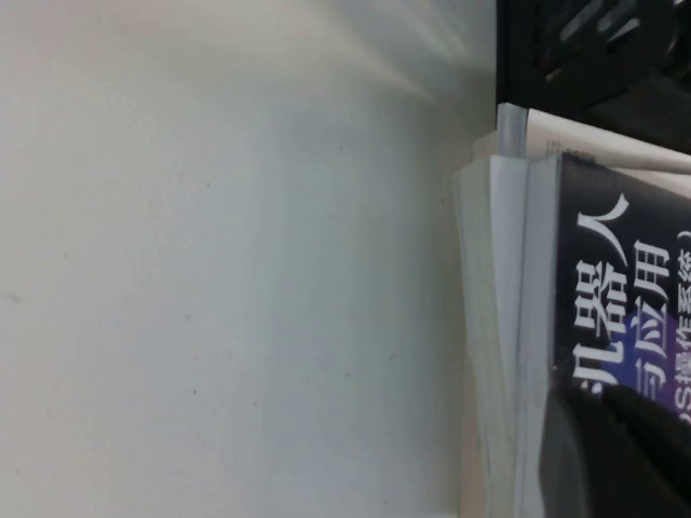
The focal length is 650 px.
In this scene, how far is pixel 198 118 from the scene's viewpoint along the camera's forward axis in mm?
281

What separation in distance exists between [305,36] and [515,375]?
0.187 metres

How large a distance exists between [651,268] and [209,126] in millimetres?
205

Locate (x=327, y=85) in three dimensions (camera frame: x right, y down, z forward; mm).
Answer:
(-7, -89, 319)

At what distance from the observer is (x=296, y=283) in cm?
29.1

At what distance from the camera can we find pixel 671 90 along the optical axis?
0.310 metres

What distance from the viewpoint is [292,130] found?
0.998ft

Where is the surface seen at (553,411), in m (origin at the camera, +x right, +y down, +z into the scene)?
(0.035, 0.024, 0.109)

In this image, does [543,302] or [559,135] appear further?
[559,135]

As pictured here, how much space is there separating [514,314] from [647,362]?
0.063 meters

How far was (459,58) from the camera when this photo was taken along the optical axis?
36.7cm

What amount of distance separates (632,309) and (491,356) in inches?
2.63

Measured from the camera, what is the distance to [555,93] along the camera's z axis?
1.078ft

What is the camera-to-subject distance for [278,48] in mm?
308

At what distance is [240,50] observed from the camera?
0.298 m

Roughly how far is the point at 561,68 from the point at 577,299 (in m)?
0.127

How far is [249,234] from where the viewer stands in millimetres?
283

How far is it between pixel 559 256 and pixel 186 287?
152mm

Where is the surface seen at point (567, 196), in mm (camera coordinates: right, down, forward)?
(94, -30, 273)
